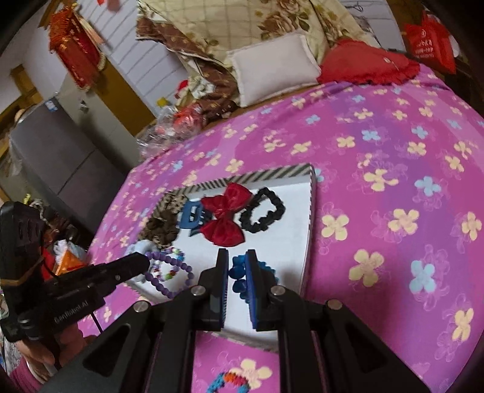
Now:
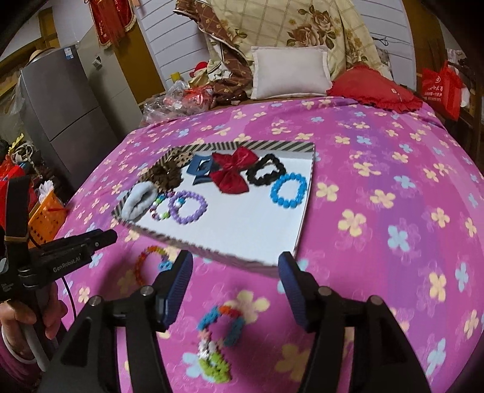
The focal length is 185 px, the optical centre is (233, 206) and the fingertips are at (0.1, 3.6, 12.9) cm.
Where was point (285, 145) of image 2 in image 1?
[278, 173]
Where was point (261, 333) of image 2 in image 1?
out of view
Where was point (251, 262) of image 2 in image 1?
[252, 338]
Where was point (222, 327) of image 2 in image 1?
[229, 391]
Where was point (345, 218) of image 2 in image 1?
[357, 263]
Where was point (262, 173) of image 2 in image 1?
[257, 214]
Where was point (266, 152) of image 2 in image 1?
[259, 184]
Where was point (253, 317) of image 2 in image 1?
[256, 383]
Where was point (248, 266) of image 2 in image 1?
[249, 341]
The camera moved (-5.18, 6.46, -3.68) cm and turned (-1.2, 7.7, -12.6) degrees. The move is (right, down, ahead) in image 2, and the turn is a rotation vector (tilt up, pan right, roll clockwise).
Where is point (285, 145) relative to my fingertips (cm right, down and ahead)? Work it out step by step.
Same point in image 1: (278, 173)
Lens distortion: too large to triangulate
Estimated depth ≈ 30.7 cm
Right of the camera ≈ 9.3 cm
Down from the camera ≈ -10.8 cm
From the fingertips = (right, down, depth) − fingertips = (9.3, -10.8, 30.7) − (0.1, 3.6, 12.9) = (9.2, -14.4, 17.8) cm
If I closed now, would that point be between the fingertips? no
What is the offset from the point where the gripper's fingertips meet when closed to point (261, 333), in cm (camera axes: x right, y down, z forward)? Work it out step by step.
Same point in image 1: out of view, so can't triangulate
Estimated depth ≈ 14.6 cm
Right of the camera ≈ 2.7 cm
Down from the camera ≈ 12.2 cm
From the fingertips = (right, down, depth) − fingertips = (2.7, 12.2, 14.6) − (0.1, 3.6, 12.9) = (2.6, 8.6, 1.7) cm
If I closed now, would that point be between the fingertips? no
